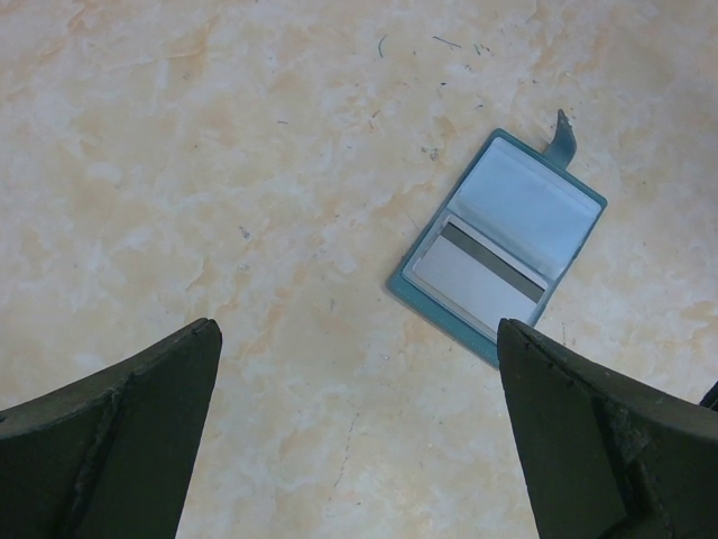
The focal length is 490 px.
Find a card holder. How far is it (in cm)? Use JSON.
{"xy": [493, 253], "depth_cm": 35.1}
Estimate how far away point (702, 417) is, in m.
0.08
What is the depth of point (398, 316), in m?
0.35
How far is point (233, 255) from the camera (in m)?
0.35
